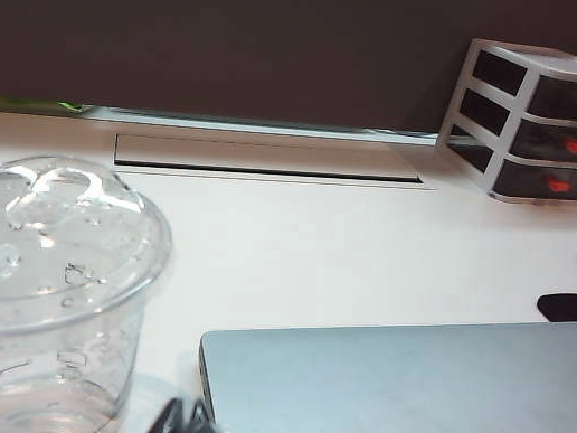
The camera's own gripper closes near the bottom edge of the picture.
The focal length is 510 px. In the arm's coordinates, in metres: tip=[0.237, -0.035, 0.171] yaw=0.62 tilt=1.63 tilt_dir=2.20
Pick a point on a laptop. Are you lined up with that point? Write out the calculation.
Laptop: at (395, 399)
Where the gripper would land, going straight down: below the picture
Gap right in the picture ≈ 0.114 m
Gap up in the picture ≈ 0.148 m
Picture right, in the arm's axes = (cos(yaw), sin(yaw)) = (cos(0.62), sin(0.62)) = (0.814, 0.581)
Picture up, in the arm's axes = (-sin(yaw), cos(yaw)) = (-0.581, 0.814)
Move = gap right · picture right + gap up · picture up = 0.114 · (0.814, 0.581) + 0.148 · (-0.581, 0.814) = (0.007, 0.187) m
Target = tip + move = (0.237, -0.035) + (0.007, 0.187) = (0.244, 0.152) m
Distance to move = √(0.007² + 0.187²) = 0.187 m
Lined up (within 0.02 m)? 0.187 ≥ 0.02, so no
